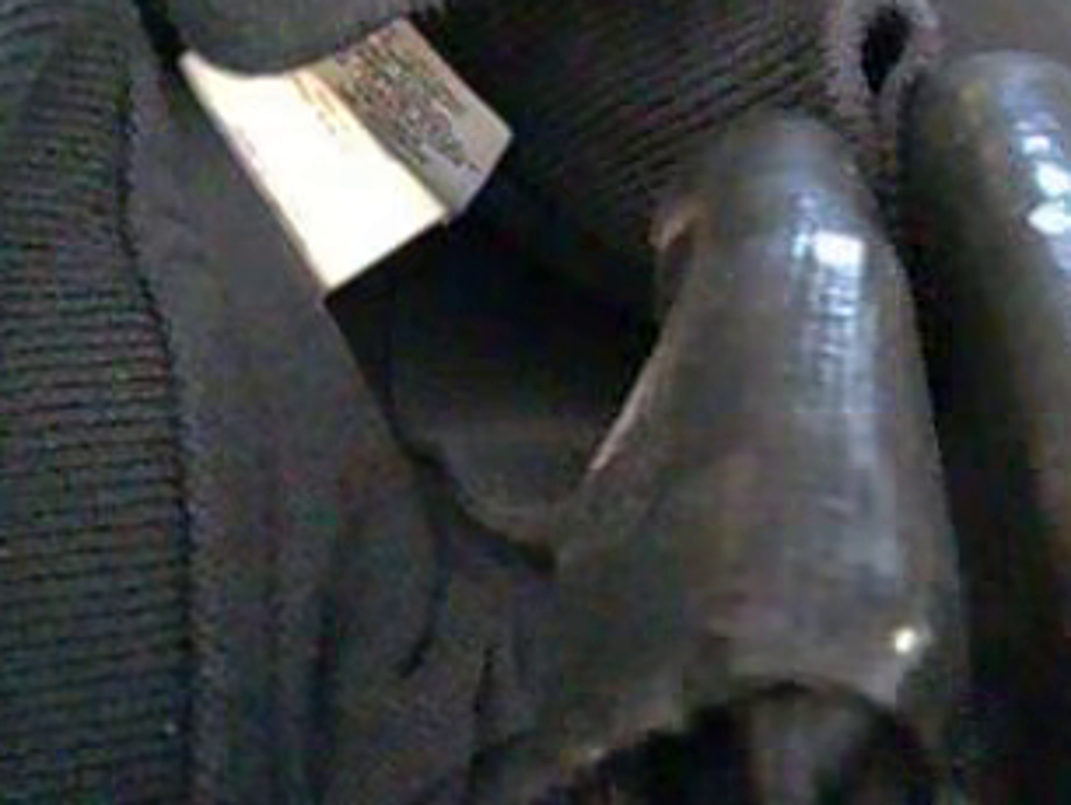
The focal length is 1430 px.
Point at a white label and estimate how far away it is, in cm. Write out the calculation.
Location: (365, 141)
Edges: (255, 178), (440, 57)
Size in pixels = √((440 - 255)² + (178 - 57)²) = 221 px
Real size ≈ 1.5 cm
Depth = focal length × real size / size in pixels = 1430 × 1.5 / 221 = 9.7 cm
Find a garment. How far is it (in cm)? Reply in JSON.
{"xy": [47, 684], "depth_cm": 7.4}
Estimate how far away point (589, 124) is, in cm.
9.7
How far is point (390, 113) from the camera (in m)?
0.10
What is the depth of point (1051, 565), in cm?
5.7
